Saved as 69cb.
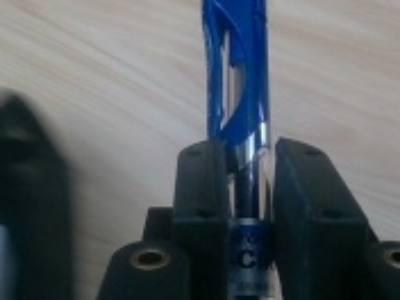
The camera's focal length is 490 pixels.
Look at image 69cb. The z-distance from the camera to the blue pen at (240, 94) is 11 cm.
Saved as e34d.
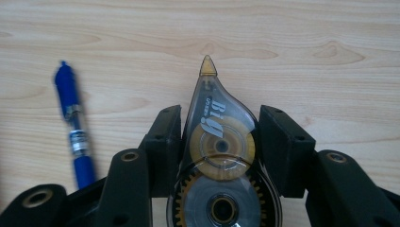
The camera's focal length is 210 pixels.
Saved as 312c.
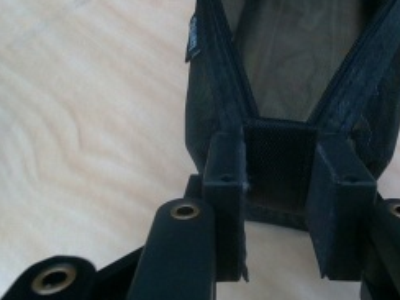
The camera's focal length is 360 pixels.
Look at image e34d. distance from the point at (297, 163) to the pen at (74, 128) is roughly 14 cm
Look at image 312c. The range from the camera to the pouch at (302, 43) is 21 cm.
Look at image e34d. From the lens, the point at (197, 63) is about 17 cm away.
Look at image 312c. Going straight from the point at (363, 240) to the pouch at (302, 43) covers 16 cm.
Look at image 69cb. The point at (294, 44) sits 25 cm from the camera.
